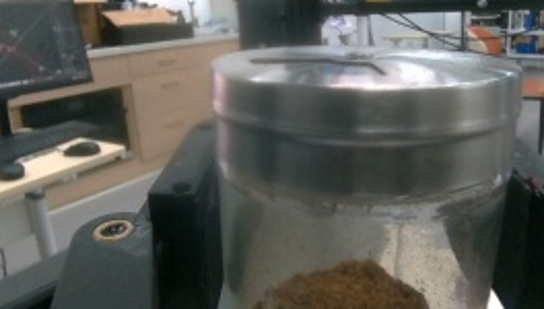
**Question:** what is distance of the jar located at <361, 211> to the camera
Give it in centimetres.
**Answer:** 6.1 centimetres.

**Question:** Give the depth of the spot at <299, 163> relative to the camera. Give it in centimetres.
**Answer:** 6.1 centimetres.

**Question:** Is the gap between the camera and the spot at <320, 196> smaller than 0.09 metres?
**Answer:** Yes.

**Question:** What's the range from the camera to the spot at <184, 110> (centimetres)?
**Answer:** 312.4 centimetres.

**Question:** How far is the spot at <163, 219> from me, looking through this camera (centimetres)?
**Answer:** 7.5 centimetres.

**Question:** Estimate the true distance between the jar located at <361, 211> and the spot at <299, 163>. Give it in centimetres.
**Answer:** 1.1 centimetres.

